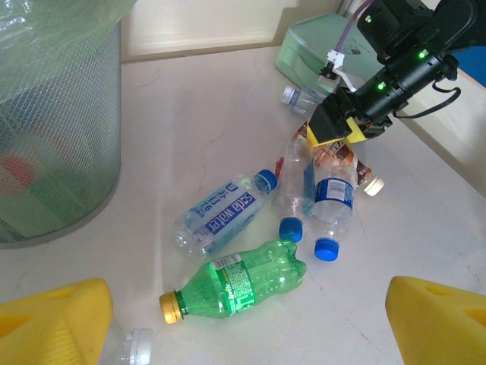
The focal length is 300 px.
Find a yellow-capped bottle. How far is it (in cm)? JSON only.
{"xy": [244, 280], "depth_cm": 30.7}
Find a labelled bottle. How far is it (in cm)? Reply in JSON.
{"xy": [220, 217], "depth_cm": 34.7}
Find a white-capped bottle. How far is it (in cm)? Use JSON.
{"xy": [130, 346], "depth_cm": 26.2}
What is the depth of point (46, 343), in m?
0.066
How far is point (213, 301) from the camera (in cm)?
30.1
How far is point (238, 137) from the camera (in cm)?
51.6
